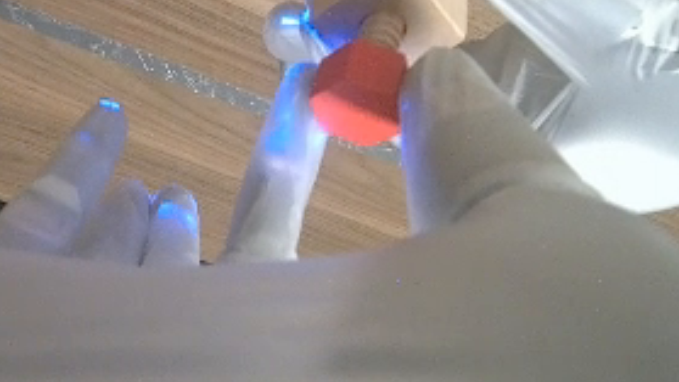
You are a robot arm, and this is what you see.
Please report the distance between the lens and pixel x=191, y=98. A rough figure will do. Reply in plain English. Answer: Pixel x=191, y=98 appears at a camera distance of 0.40 metres.
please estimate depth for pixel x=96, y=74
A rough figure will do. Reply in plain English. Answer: Looking through the camera, pixel x=96, y=74 is about 0.38 metres away.
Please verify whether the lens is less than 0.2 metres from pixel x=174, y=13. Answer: nope
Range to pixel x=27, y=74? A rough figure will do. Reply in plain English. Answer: The camera is separated from pixel x=27, y=74 by 0.37 metres.
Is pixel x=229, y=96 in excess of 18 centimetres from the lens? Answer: yep
